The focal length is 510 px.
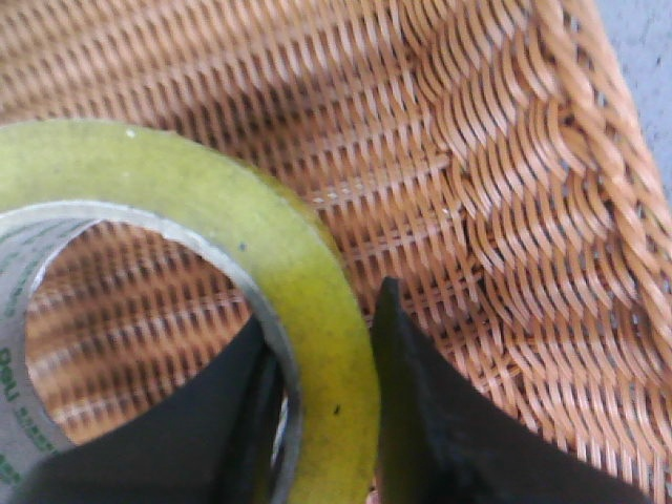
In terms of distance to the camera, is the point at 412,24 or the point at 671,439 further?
the point at 412,24

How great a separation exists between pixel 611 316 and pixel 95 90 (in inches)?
7.78

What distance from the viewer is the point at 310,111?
198 mm

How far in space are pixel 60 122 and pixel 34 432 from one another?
3.71 inches

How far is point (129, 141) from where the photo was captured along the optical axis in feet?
0.305

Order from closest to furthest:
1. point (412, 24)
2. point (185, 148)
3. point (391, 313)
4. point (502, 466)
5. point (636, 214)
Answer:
point (502, 466) < point (185, 148) < point (391, 313) < point (636, 214) < point (412, 24)

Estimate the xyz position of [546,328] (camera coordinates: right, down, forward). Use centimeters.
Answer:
(7.0, 3.3, 17.2)

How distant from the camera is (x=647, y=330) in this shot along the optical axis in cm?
14.3

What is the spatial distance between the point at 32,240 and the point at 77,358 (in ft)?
0.311

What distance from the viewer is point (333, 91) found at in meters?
0.198

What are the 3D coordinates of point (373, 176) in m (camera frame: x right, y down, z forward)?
(0.014, -0.020, 0.196)

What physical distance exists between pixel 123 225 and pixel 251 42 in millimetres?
86

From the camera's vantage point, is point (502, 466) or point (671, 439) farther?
point (671, 439)

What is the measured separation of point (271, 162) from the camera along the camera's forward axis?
0.646 ft

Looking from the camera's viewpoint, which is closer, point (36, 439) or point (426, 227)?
point (36, 439)

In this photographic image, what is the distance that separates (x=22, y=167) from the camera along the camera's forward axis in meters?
0.092

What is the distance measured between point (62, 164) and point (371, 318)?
123 millimetres

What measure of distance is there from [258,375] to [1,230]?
0.056 meters

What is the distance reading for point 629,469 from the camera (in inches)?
6.21

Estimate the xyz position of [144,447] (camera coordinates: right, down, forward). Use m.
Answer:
(-0.023, 0.027, 0.063)

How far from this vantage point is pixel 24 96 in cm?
20.4

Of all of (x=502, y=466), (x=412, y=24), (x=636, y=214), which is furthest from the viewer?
(x=412, y=24)

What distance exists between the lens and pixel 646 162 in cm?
13.8
